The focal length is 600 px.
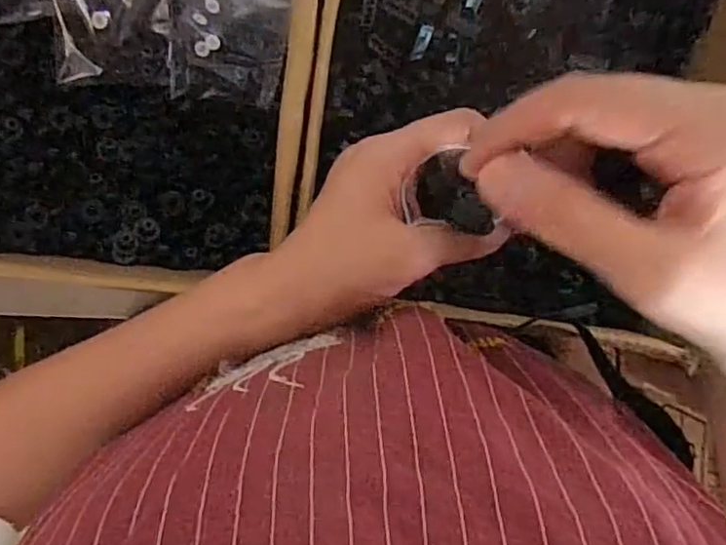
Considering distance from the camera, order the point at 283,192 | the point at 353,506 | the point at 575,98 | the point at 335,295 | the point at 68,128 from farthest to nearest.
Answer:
the point at 68,128 > the point at 283,192 > the point at 335,295 > the point at 575,98 > the point at 353,506

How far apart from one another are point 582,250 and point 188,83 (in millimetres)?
304

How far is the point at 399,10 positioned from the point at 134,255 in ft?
0.818

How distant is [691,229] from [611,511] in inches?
3.56

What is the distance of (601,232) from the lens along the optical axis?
213 mm

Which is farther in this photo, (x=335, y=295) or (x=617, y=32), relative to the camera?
(x=617, y=32)

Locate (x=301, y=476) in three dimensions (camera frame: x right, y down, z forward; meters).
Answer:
(-0.020, 0.063, 0.188)

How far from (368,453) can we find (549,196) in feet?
0.351

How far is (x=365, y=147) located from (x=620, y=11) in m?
0.246

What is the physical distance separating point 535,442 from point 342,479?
0.068m

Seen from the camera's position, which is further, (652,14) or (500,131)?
(652,14)

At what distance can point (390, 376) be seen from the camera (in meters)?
0.225

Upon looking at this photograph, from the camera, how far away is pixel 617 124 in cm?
20.9

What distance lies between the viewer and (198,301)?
0.291m

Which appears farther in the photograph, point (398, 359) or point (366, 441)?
point (398, 359)

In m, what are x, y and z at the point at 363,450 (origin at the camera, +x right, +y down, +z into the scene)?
(-0.001, 0.057, 0.198)

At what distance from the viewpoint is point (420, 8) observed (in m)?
0.417

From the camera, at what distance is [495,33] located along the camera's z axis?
427 mm

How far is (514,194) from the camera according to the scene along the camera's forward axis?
0.223 metres

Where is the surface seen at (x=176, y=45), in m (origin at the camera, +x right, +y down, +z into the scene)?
(-0.128, -0.155, 0.394)

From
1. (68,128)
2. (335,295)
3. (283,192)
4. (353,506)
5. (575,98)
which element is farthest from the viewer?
(68,128)

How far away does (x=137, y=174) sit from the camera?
1.362ft

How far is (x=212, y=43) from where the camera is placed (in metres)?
0.397
